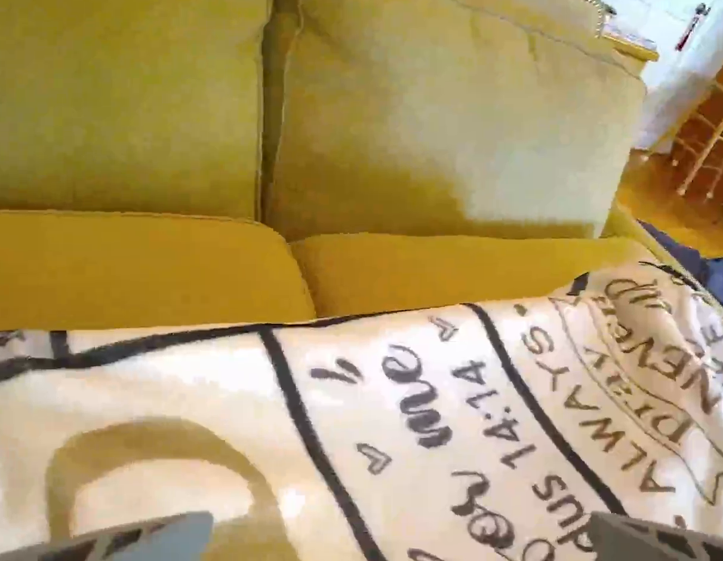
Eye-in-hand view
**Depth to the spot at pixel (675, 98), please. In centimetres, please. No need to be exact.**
338cm.

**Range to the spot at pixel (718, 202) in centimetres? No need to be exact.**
344cm.

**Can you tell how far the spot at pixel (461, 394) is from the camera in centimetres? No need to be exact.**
42cm.

